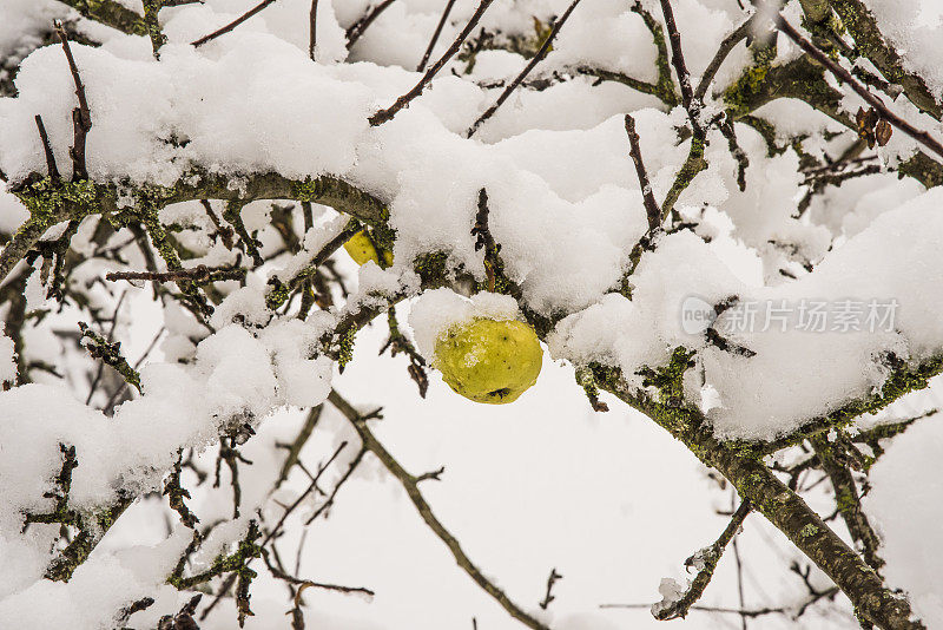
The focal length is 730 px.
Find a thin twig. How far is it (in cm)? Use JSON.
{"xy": [77, 113], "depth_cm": 38.3}
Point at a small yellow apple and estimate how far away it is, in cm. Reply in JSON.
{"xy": [489, 359], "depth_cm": 44.0}
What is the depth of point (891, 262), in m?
0.408
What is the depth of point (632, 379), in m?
0.421
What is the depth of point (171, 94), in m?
0.450
